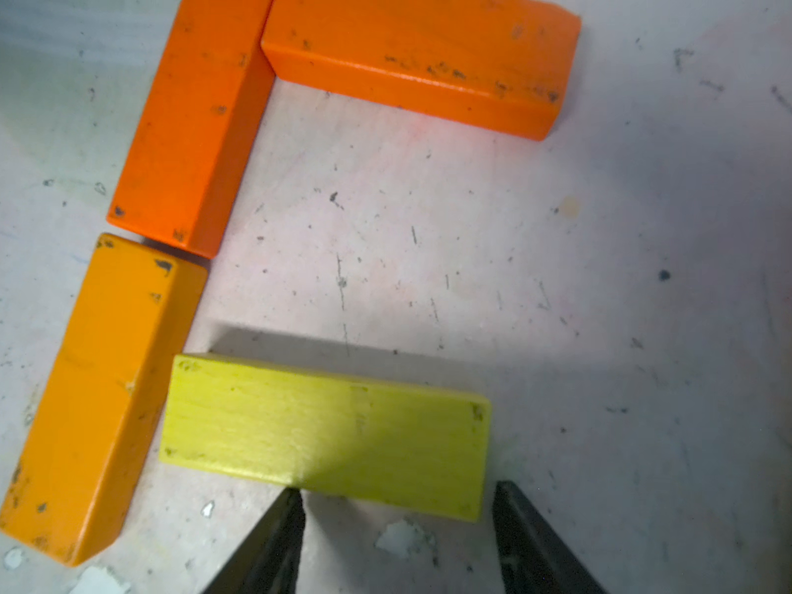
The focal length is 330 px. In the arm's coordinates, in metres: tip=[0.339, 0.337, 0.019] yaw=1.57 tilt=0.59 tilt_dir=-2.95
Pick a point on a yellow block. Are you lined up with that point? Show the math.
Yellow block: at (386, 442)
Going straight down, the gripper lands at: (391, 498)
Offset right in the image ≈ 0.000 m
Offset up in the image ≈ 0.017 m
Image right, in the arm's axes = (cos(yaw), sin(yaw)) = (cos(1.57), sin(1.57)) = (0.001, 1.000)
Image up, in the arm's axes = (-sin(yaw), cos(yaw)) = (-1.000, 0.001)
Move = offset right × image right + offset up × image up = 0.000 × (0.001, 1.000) + 0.017 × (-1.000, 0.001) = (-0.017, 0.000) m
Target = tip + move = (0.339, 0.337) + (-0.017, 0.000) = (0.322, 0.337) m
Length of the move = √((-0.017)² + 0.000²) = 0.017 m
Lined up (within 0.02 m)? 0.017 < 0.02, so yes
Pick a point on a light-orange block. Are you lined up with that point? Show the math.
Light-orange block: at (178, 184)
Going straight down, the gripper lands at: (391, 498)
Offset right in the image ≈ -0.063 m
Offset up in the image ≈ 0.084 m
Image right, in the arm's axes = (cos(yaw), sin(yaw)) = (cos(1.57), sin(1.57)) = (0.001, 1.000)
Image up, in the arm's axes = (-sin(yaw), cos(yaw)) = (-1.000, 0.001)
Move = offset right × image right + offset up × image up = -0.063 × (0.001, 1.000) + 0.084 × (-1.000, 0.001) = (-0.084, -0.063) m
Target = tip + move = (0.339, 0.337) + (-0.084, -0.063) = (0.255, 0.274) m
Length of the move = √((-0.084)² + (-0.063)²) = 0.105 m
Lined up (within 0.02 m)? 0.105 ≥ 0.02, so no
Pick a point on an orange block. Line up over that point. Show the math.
Orange block: at (76, 473)
Going straight down, the gripper lands at: (391, 498)
Offset right in the image ≈ -0.091 m
Offset up in the image ≈ 0.004 m
Image right, in the arm's axes = (cos(yaw), sin(yaw)) = (cos(1.57), sin(1.57)) = (0.001, 1.000)
Image up, in the arm's axes = (-sin(yaw), cos(yaw)) = (-1.000, 0.001)
Move = offset right × image right + offset up × image up = -0.091 × (0.001, 1.000) + 0.004 × (-1.000, 0.001) = (-0.004, -0.091) m
Target = tip + move = (0.339, 0.337) + (-0.004, -0.091) = (0.335, 0.246) m
Length of the move = √((-0.004)² + (-0.091)²) = 0.091 m
Lined up already (within 0.02 m)? 0.091 ≥ 0.02, so no
